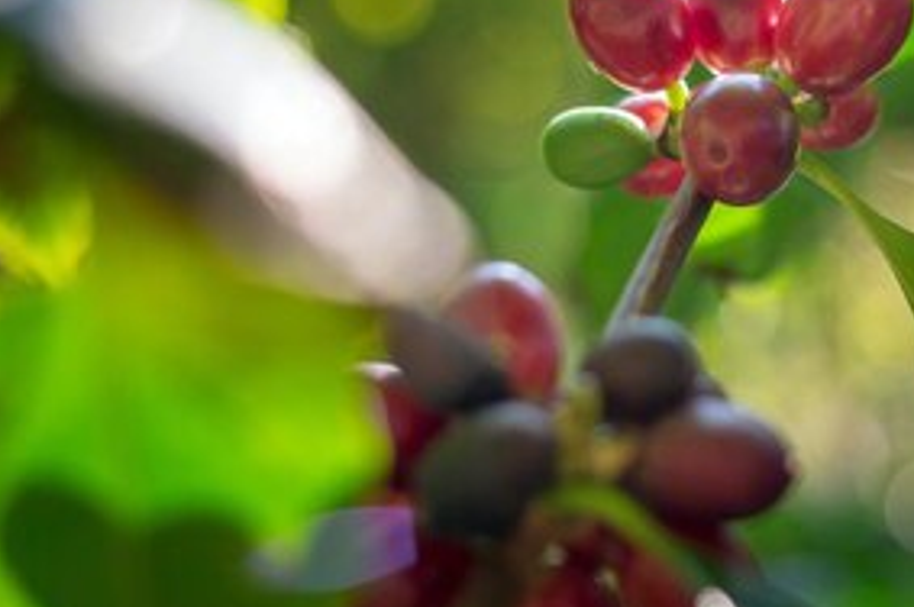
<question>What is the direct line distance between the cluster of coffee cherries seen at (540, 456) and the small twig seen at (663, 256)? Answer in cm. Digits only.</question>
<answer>4.1</answer>
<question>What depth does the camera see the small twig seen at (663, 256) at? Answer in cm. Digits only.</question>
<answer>32.0</answer>
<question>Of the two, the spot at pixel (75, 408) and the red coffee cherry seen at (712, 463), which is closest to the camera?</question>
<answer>spot at pixel (75, 408)</answer>
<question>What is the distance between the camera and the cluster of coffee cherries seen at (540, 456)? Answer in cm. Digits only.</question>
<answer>28.3</answer>
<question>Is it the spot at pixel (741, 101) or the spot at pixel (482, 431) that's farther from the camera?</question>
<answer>spot at pixel (741, 101)</answer>
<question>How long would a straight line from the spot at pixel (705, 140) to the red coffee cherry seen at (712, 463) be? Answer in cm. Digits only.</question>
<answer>5.0</answer>
